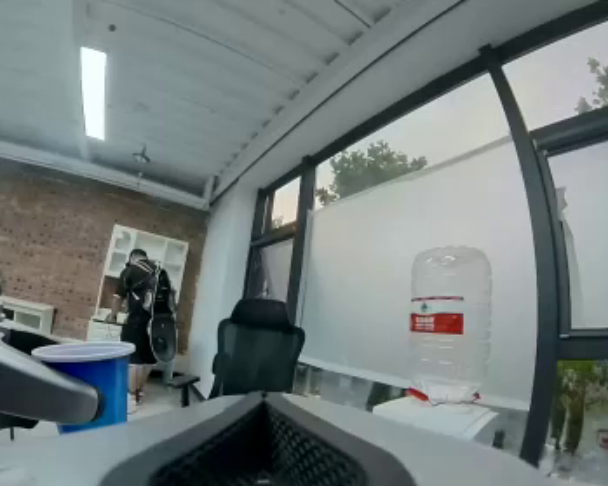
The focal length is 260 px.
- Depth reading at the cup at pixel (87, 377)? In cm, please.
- The cup at pixel (87, 377) sits about 11 centimeters away.
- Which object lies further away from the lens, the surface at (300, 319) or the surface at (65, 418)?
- The surface at (300, 319).
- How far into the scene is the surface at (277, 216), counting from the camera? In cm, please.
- Approximately 277 centimeters.
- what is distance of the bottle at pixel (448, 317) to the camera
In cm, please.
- I'd estimate 64 centimeters.
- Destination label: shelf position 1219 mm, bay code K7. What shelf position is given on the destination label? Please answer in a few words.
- 1219 mm
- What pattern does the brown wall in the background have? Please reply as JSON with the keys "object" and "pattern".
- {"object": "wall", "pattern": "brick"}
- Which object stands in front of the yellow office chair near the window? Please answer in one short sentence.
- The office chair near the window is black, not yellow.
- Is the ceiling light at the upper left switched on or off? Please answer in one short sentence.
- The ceiling light is switched on.
